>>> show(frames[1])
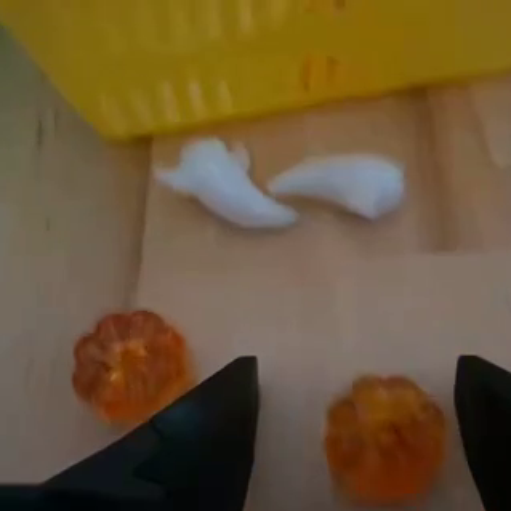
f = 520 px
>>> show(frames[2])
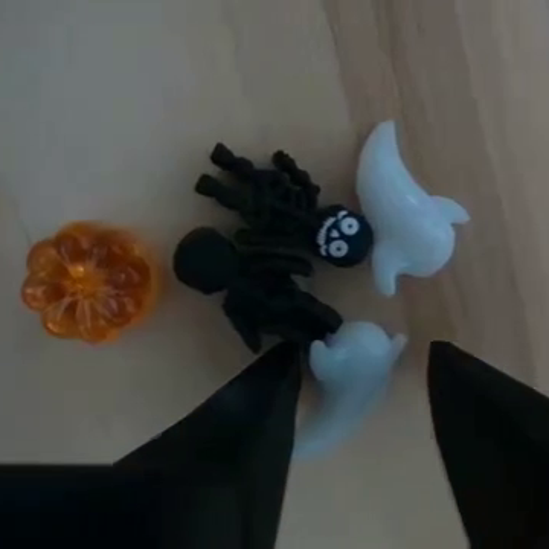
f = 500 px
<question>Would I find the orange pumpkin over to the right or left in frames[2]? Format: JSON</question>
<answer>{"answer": "left"}</answer>
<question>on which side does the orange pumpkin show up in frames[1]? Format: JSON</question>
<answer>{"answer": "right"}</answer>
